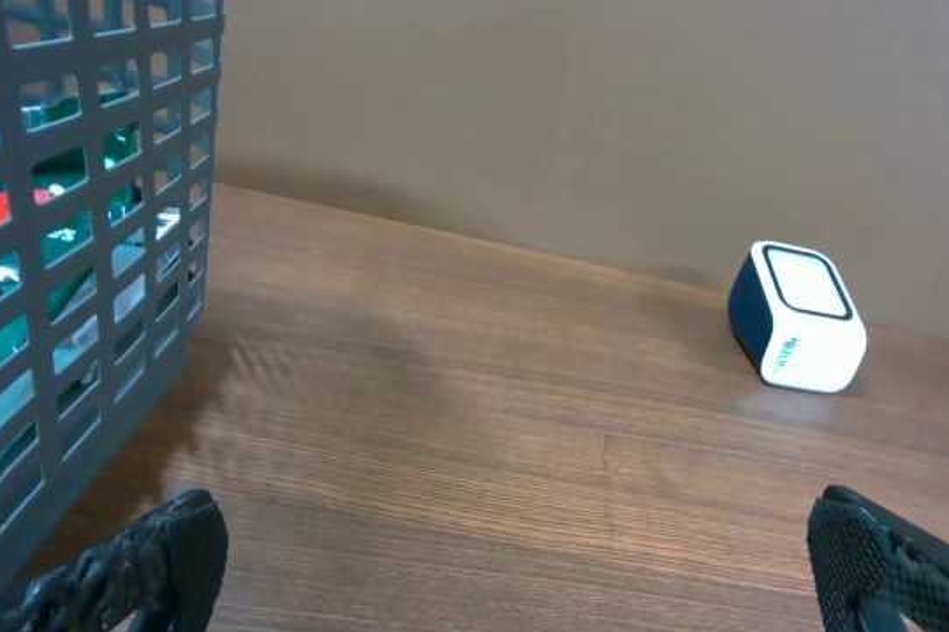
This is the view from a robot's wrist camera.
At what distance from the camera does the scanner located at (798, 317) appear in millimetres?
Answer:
475 millimeters from the camera.
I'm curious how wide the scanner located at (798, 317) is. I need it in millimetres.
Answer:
Around 121 millimeters across.
